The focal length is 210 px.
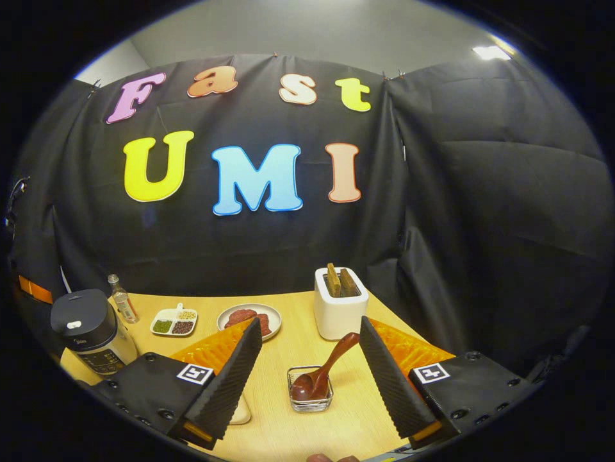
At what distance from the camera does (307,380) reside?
0.268 metres

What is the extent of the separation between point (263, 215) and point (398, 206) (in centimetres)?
66.9

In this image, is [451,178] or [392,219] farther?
[392,219]

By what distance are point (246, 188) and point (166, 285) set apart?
0.590 m

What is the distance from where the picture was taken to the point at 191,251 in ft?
2.404

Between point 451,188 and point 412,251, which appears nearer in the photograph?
point 451,188

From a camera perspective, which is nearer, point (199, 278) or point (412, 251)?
point (199, 278)

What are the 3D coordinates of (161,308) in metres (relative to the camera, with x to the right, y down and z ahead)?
(-0.557, 0.329, 0.577)

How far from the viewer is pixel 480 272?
23.36 inches

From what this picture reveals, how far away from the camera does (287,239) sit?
2.810 feet

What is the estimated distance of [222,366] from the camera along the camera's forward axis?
0.072m

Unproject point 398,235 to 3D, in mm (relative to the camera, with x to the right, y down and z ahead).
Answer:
(470, 27, 996)

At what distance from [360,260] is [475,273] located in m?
0.574

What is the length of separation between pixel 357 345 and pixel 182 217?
78.4cm

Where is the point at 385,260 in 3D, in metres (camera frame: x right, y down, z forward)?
(0.406, 0.170, 1.002)

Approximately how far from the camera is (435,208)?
826mm

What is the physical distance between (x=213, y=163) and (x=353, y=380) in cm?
91.0

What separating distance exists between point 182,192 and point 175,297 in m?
0.480

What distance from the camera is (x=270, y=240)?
832 mm

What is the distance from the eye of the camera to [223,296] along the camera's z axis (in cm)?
79.6

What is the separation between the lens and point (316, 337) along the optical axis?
50.2cm
